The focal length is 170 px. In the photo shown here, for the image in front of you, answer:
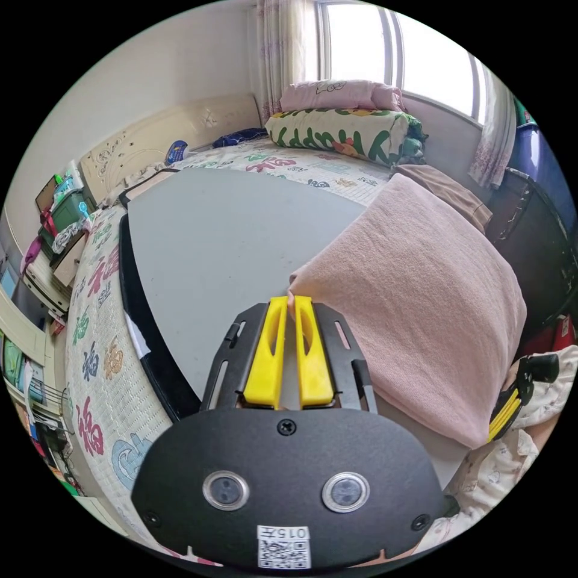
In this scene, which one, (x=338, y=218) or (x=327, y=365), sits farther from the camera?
(x=338, y=218)

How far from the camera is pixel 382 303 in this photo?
0.161 m

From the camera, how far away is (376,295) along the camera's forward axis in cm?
16.4

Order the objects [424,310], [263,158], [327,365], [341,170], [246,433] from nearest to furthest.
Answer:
1. [246,433]
2. [327,365]
3. [424,310]
4. [341,170]
5. [263,158]

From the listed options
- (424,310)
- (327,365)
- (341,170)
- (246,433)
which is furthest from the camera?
(341,170)

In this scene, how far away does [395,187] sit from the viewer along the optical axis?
230mm

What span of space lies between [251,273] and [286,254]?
0.066m

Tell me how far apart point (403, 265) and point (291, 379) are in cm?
18.1

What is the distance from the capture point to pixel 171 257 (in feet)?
0.963

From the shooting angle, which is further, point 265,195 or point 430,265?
point 265,195

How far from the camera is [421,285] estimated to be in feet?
0.514

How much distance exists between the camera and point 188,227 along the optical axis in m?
0.352

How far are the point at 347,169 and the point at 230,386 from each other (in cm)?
82.0

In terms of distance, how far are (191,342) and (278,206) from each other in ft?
1.118

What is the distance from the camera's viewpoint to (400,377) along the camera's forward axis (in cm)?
13.5

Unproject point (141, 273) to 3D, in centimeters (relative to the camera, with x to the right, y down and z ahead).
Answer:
(-32.6, -4.7, 27.8)

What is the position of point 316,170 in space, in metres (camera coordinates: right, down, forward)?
(0.098, -0.485, 0.552)

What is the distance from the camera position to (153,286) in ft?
0.836

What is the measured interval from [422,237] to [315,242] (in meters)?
0.178

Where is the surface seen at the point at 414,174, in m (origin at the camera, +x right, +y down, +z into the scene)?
(0.491, -0.477, 0.459)

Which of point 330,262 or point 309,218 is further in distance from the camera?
point 309,218

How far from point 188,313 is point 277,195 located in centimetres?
36.4

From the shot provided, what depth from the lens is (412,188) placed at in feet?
0.737
